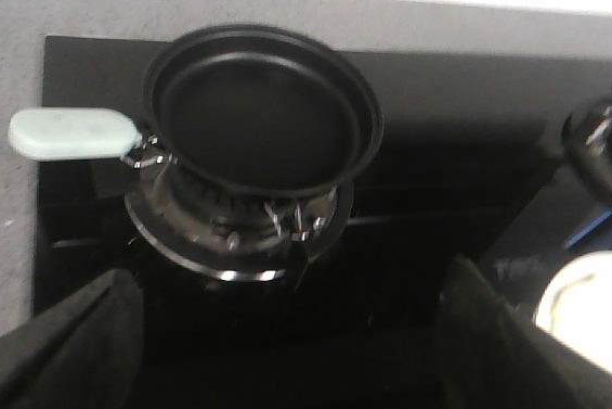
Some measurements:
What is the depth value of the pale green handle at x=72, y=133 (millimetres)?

Somewhere near 288 mm.

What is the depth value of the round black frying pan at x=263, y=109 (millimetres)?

Somewhere near 399 mm.

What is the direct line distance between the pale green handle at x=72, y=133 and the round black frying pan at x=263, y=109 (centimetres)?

Close to 14.9 cm.

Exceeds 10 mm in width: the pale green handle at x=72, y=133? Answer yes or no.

Yes

